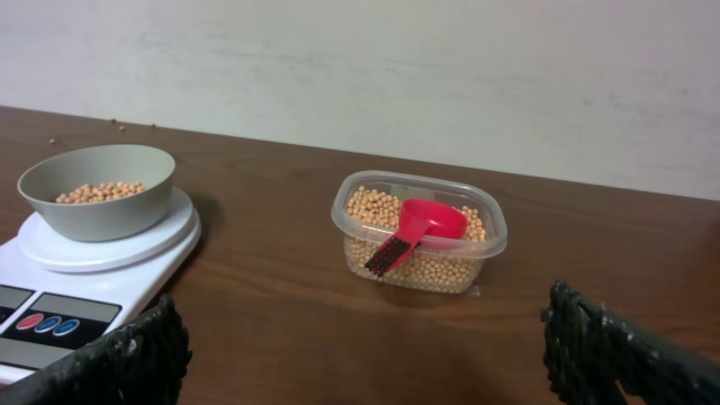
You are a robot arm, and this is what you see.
What's the camera depth reading for point (237,375) (centimetres)?
Around 26.3 centimeters.

camera distance: point (628,75) less than point (171,197)? (yes/no)
no

How far does point (461,151) lie from the point of view of this shot (centimetres)?
It's about 60.1 centimeters away.

How far away from the viewer does point (671,30) sit (centimetres)?
Around 48.5 centimeters.

Is point (266,223) out past 70 centimeters from the camera? (yes/no)
no

How far away does point (426,255) sit from the point where this was shot (centimetres)?
Around 31.7 centimeters.

need distance point (266,223) to point (237,375)
Use centimetres.
Close to 19.3 centimeters.

Distance between point (171,197) and point (628,75) please
Use centimetres.
Looks like 61.6 centimeters.

